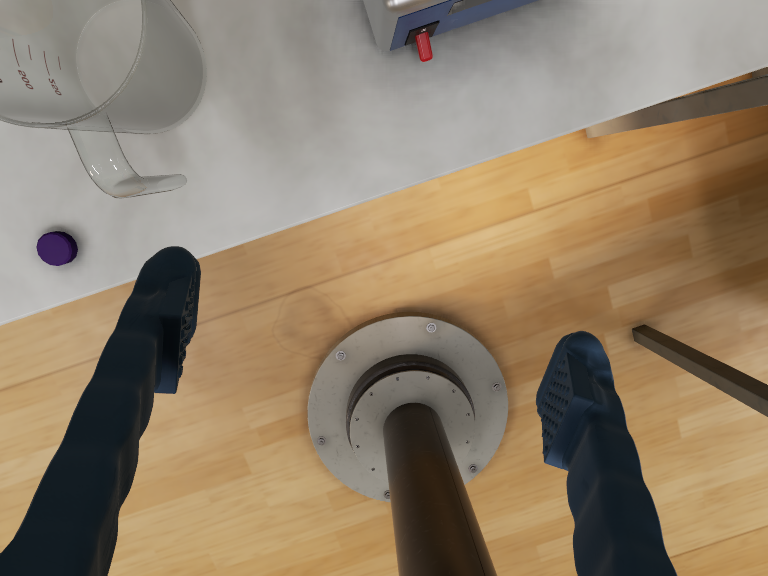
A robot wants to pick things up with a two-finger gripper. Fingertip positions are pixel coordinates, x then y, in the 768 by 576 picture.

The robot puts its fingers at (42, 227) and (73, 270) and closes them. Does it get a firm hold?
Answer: Yes

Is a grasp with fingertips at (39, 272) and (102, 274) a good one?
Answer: No

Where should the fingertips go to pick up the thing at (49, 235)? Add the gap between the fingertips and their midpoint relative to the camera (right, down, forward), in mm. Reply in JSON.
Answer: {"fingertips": [[50, 218], [71, 276]], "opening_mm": 50, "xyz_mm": [-268, -33, 420]}

